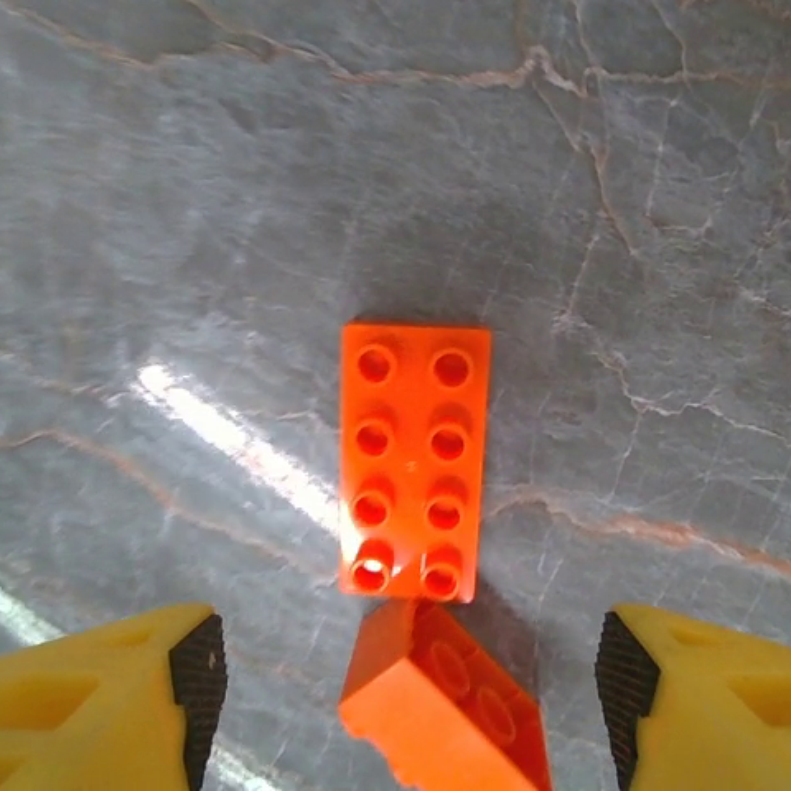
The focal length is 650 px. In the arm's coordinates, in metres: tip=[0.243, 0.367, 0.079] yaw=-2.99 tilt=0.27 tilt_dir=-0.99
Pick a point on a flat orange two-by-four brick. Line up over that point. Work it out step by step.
Flat orange two-by-four brick: pixel (412, 458)
Going straight down, the gripper lands at: (433, 508)
Offset right in the picture ≈ -0.006 m
Offset up in the picture ≈ 0.010 m
Picture right, in the arm's axes = (cos(yaw), sin(yaw)) = (cos(-2.99), sin(-2.99)) = (-0.989, -0.151)
Picture up, in the arm's axes = (-sin(yaw), cos(yaw)) = (0.151, -0.989)
Move = offset right × picture right + offset up × picture up = -0.006 × (-0.989, -0.151) + 0.010 × (0.151, -0.989) = (0.007, -0.009) m
New position = tip + move = (0.243, 0.367) + (0.007, -0.009) = (0.250, 0.358) m
Length of the move = √(0.007² + (-0.009)²) = 0.011 m
Lined up to begin with (within 0.02 m)? 0.011 < 0.02, so yes
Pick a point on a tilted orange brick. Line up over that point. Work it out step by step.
Tilted orange brick: pixel (442, 706)
Going straight down, the gripper lands at: (433, 508)
Offset right in the picture ≈ 0.003 m
Offset up in the picture ≈ -0.036 m
Picture right, in the arm's axes = (cos(yaw), sin(yaw)) = (cos(-2.99), sin(-2.99)) = (-0.989, -0.151)
Picture up, in the arm's axes = (-sin(yaw), cos(yaw)) = (0.151, -0.989)
Move = offset right × picture right + offset up × picture up = 0.003 × (-0.989, -0.151) + (-0.036) × (0.151, -0.989) = (-0.008, 0.035) m
New position = tip + move = (0.243, 0.367) + (-0.008, 0.035) = (0.235, 0.402) m
Length of the move = √((-0.008)² + 0.035²) = 0.036 m
Lined up to begin with (within 0.02 m)? 0.036 ≥ 0.02, so no
